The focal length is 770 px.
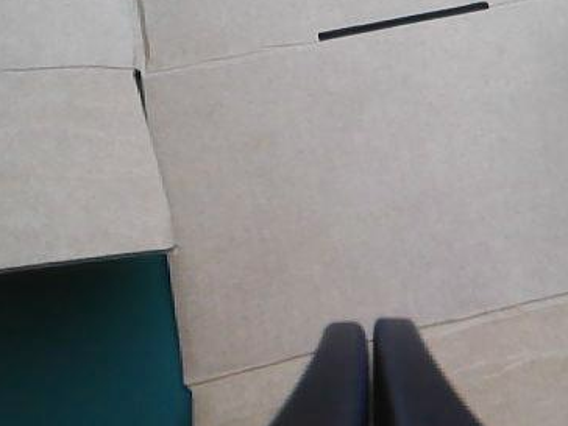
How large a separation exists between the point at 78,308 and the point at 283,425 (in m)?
0.15

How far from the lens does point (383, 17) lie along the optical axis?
0.819 ft

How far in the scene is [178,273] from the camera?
0.23 meters

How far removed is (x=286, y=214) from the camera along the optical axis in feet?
0.76

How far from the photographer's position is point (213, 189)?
234 mm

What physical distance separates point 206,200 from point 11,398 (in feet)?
0.24

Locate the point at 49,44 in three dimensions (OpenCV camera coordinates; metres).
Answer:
(-0.073, -0.053, 0.249)

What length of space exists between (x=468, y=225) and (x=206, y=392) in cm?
8.9

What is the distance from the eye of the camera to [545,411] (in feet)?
0.69

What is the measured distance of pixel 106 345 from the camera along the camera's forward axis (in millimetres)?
223

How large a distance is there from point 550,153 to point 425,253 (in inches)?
2.02

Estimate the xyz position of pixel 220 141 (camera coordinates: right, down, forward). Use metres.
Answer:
(-0.019, -0.022, 0.239)

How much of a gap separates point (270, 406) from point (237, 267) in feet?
0.13

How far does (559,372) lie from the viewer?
21.2 cm

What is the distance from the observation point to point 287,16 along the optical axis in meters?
0.25

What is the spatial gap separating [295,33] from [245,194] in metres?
0.06

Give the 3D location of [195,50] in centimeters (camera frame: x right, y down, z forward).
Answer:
(-2.8, -5.2, 24.8)

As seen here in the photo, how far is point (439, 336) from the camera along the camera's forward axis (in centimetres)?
21.7
